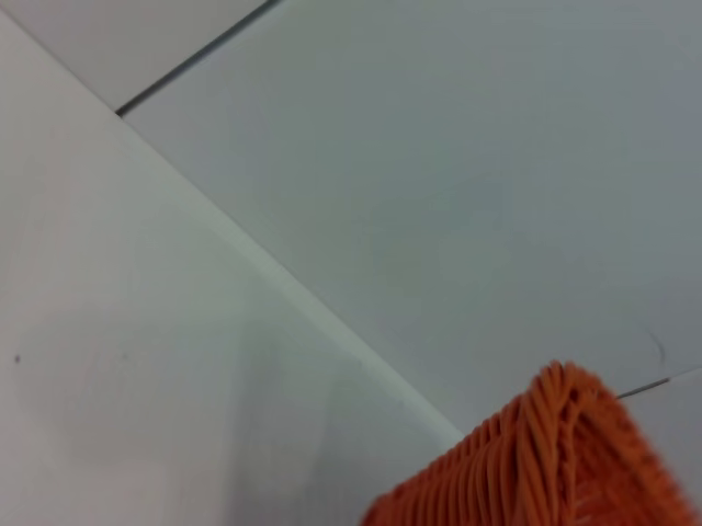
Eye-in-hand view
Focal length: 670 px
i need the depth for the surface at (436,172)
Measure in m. Roughly 0.352 meters.
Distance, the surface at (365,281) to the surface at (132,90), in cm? Somewhere around 16.7 centimeters.
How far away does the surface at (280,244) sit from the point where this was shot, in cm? The camera is 38.0 centimeters from the surface at (280,244).
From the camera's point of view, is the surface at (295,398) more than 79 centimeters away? No
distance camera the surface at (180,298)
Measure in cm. 30.0 centimeters.
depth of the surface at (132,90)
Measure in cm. Looks like 32.8 centimeters.
